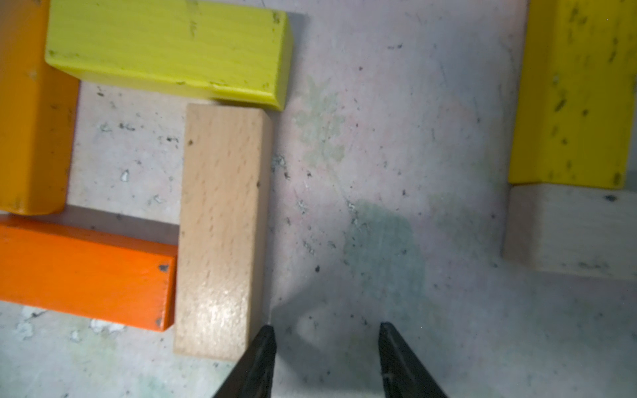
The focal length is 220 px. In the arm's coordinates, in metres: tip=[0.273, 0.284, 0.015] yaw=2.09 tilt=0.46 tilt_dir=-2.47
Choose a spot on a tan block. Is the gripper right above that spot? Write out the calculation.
Tan block: pixel (221, 224)
Where the gripper would land: (323, 331)
Error right in the picture ≈ -0.038 m
Error up in the picture ≈ 0.044 m
Picture right, in the arm's axes = (cos(yaw), sin(yaw)) = (cos(2.09), sin(2.09)) = (-0.496, 0.868)
Picture up, in the arm's axes = (-sin(yaw), cos(yaw)) = (-0.868, -0.496)
Move = error right · picture right + error up · picture up = -0.038 · (-0.496, 0.868) + 0.044 · (-0.868, -0.496) = (-0.019, -0.055) m
Target = tip + move = (0.273, 0.284) + (-0.019, -0.055) = (0.254, 0.229) m
Length of the move = √((-0.019)² + (-0.055)²) = 0.058 m
Lined up (within 0.02 m)? 0.058 ≥ 0.02, so no
